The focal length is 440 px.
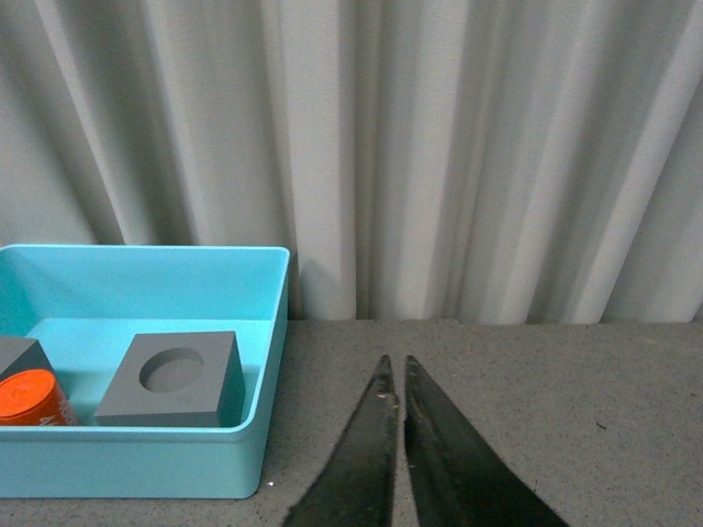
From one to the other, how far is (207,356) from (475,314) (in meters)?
0.356

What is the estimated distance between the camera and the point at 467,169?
0.478 m

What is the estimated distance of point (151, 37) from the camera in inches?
15.70

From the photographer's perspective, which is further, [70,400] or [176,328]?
[176,328]

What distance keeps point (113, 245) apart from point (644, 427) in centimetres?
57.9

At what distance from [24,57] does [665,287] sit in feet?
2.400

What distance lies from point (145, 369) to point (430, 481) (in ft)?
1.147

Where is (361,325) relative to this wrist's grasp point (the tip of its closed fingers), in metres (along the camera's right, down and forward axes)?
(0.004, 0.047, 0.434)

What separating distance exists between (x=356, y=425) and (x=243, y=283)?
17.77 inches

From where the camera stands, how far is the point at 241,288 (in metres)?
0.511

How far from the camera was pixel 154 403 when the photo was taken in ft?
1.079

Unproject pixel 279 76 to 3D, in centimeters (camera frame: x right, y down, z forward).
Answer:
(-7.0, -18.5, 41.8)

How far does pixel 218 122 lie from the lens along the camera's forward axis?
432mm

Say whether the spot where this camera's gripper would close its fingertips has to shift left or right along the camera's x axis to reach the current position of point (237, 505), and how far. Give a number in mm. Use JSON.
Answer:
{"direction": "left", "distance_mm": 99}

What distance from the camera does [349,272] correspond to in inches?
20.20

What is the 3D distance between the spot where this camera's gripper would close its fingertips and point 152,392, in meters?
0.298

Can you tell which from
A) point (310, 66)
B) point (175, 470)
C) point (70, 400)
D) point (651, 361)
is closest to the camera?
point (175, 470)

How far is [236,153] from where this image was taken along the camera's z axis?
454 millimetres

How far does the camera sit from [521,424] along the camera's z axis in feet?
1.360

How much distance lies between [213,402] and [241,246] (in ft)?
0.722

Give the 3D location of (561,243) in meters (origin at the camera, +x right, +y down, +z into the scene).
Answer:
(0.247, -0.030, 0.514)

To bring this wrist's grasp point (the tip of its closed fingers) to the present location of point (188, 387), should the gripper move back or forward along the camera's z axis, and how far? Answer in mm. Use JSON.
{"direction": "forward", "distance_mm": 244}

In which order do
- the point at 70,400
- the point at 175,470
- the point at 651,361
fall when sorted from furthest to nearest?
the point at 651,361 → the point at 70,400 → the point at 175,470

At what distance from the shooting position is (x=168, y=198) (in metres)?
0.509

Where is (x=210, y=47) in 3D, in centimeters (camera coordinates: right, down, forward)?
(-13.0, -20.3, 39.8)

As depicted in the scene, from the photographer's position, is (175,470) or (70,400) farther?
(70,400)

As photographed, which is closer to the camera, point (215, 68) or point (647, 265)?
point (215, 68)
